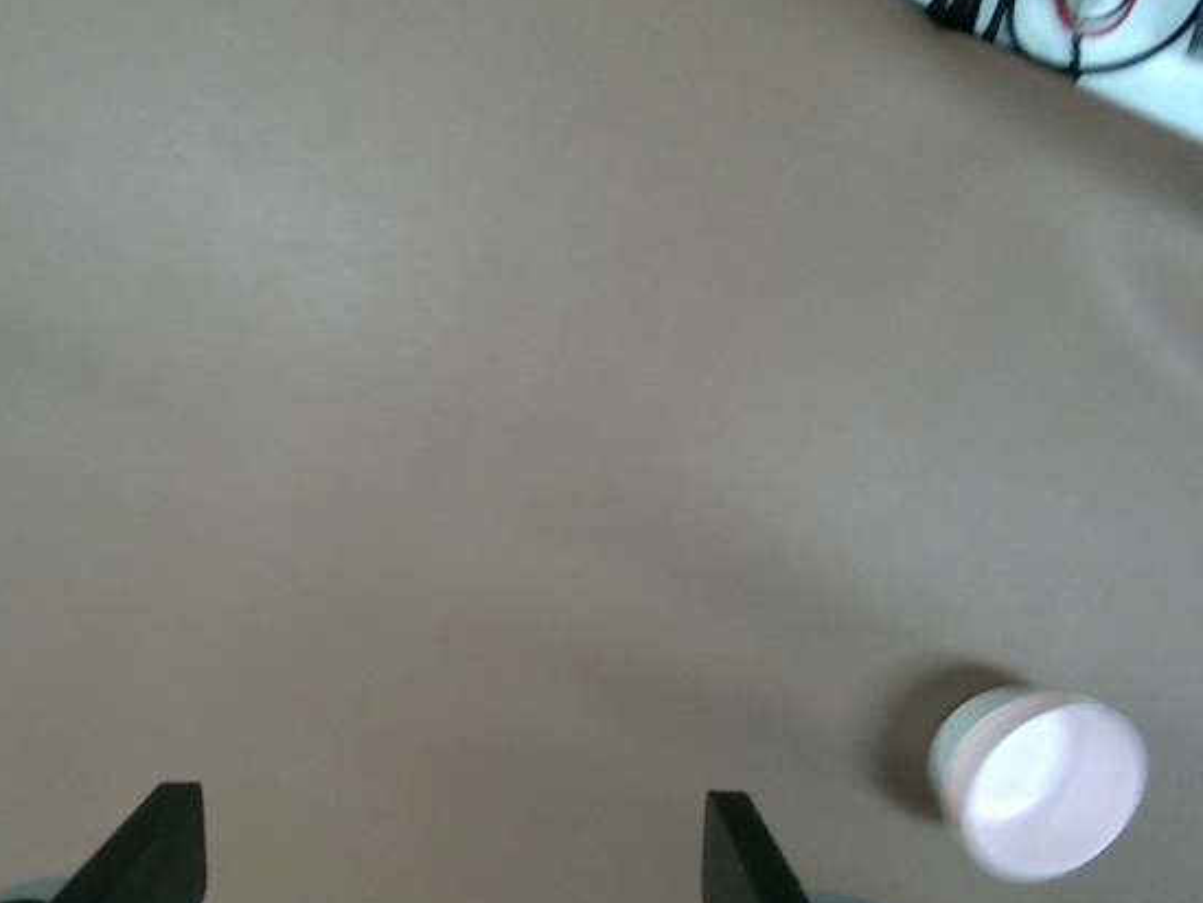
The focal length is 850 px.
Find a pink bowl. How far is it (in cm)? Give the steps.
Pixel: (1039, 783)
Endpoints: (954, 828), (1128, 719)
Apparent size = sqrt((1128 - 954)**2 + (828 - 719)**2) = 205 px
Real size ~ 13.2 cm
Distance from the camera = focal length * real size / apparent size = 850 * 13.2 / 205 = 54.7 cm
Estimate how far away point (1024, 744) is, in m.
0.534
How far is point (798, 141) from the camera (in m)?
0.526
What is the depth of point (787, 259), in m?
0.537
